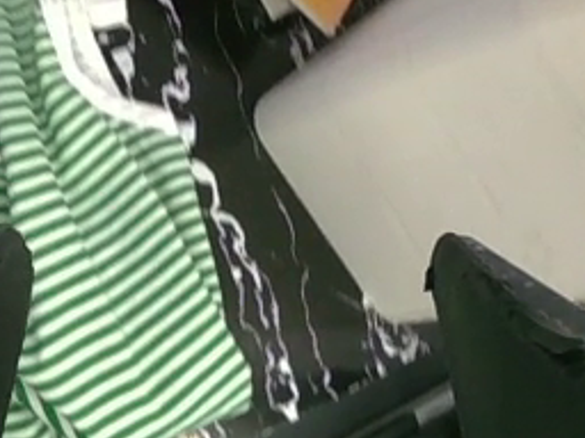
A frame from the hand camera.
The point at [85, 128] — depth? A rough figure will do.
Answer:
49 centimetres
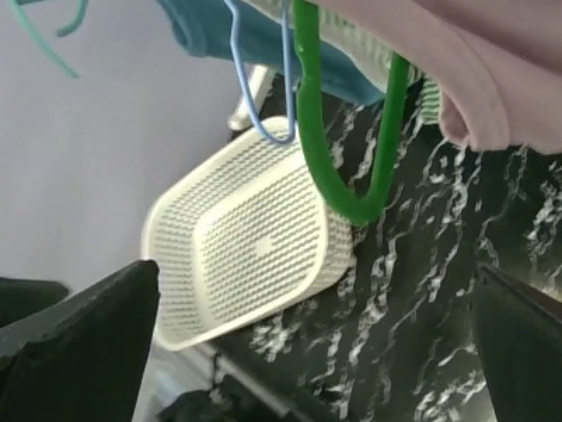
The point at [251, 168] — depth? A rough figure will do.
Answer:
80 centimetres
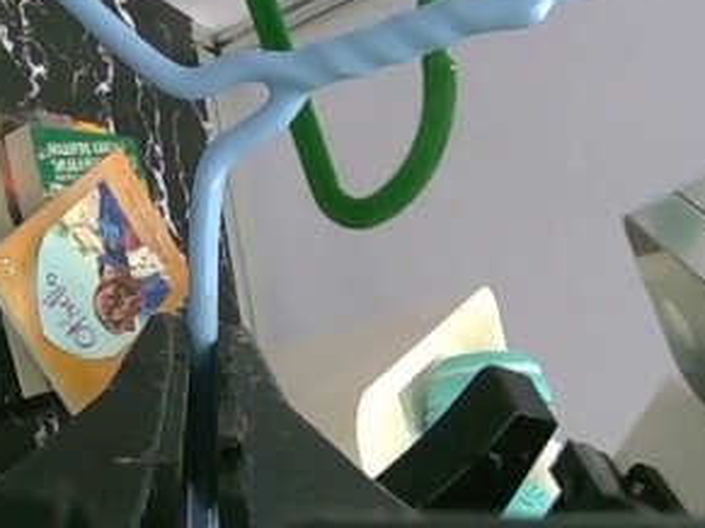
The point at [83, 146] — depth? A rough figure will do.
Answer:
70 centimetres
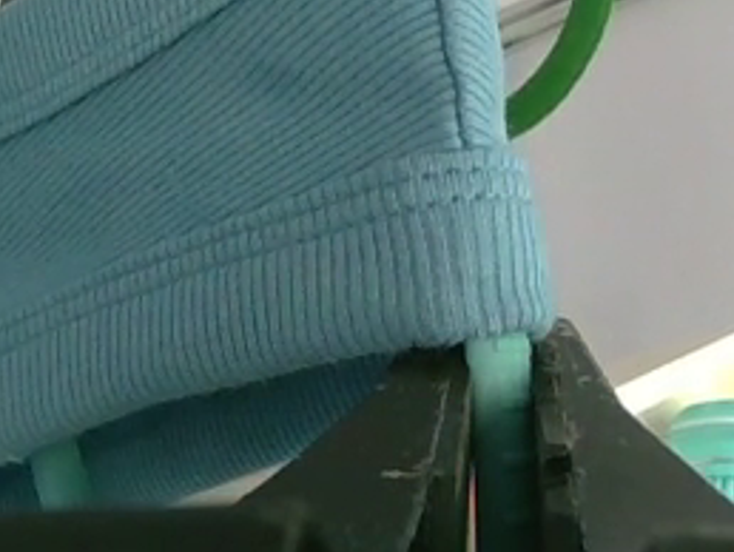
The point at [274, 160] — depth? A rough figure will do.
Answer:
14 centimetres
